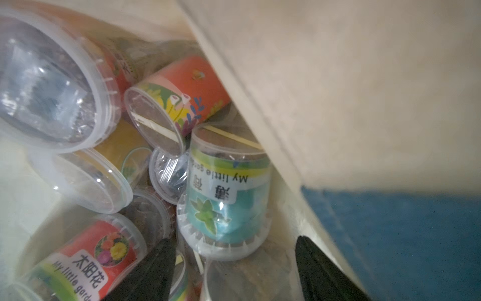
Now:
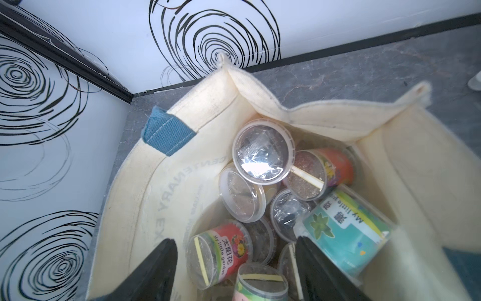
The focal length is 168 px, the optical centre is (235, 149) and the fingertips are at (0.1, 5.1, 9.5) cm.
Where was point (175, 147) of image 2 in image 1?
out of view
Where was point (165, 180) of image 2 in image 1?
out of view
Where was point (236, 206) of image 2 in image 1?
[87, 198]
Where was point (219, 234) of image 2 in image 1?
[67, 255]
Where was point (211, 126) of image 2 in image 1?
out of view
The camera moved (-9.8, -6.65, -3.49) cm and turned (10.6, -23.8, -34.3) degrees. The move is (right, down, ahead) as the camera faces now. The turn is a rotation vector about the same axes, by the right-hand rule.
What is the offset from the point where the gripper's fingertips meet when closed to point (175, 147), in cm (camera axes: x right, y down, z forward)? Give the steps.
Same point in image 1: out of view, so can't triangulate
Depth ≈ 16.5 cm
Right of the camera = (x - centre x) × depth / focal length = (175 - 235) × 16.5 / 168 = -5.9 cm
Down from the camera = (y - centre y) × depth / focal length = (147 - 149) × 16.5 / 168 = -0.2 cm
From the fingertips = (right, down, depth) - fingertips = (-5.9, -0.2, 16.5) - (0.1, 5.1, 9.5) = (-6.0, -5.3, 7.0) cm
Between the fingers? no
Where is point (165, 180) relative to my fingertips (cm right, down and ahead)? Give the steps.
Same point in image 1: out of view, so can't triangulate
Depth ≈ 18.5 cm
Right of the camera ≈ -7.7 cm
Down from the camera ≈ 3.1 cm
From the fingertips = (right, down, depth) - fingertips = (-7.7, 3.1, 18.5) - (0.1, 5.1, 9.5) = (-7.8, -2.0, 9.0) cm
Between the fingers? no
